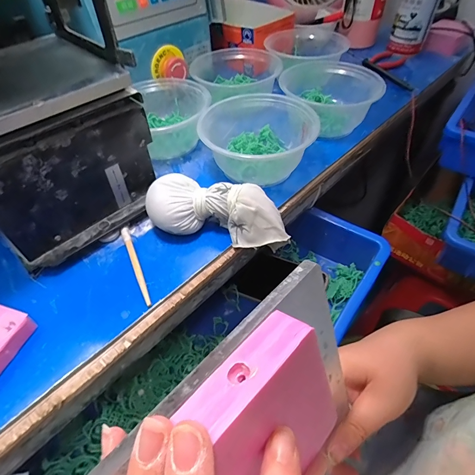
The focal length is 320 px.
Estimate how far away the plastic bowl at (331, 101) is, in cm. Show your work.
Edges: (278, 84), (386, 84)
Actual size ≈ 14.9 cm
Apparent size = 386 - 278 = 108 px
Distance = focal length * actual size / apparent size = 320 * 14.9 / 108 = 44.1 cm
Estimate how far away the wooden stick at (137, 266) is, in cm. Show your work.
Edges: (123, 227), (149, 306)
Actual size ≈ 8.1 cm
Apparent size = sqrt((149 - 123)^2 + (306 - 227)^2) = 83 px
Distance = focal length * actual size / apparent size = 320 * 8.1 / 83 = 31.2 cm
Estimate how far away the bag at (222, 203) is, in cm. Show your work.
Edges: (145, 201), (282, 221)
Actual size ≈ 14.2 cm
Apparent size = sqrt((282 - 145)^2 + (221 - 201)^2) = 138 px
Distance = focal length * actual size / apparent size = 320 * 14.2 / 138 = 32.9 cm
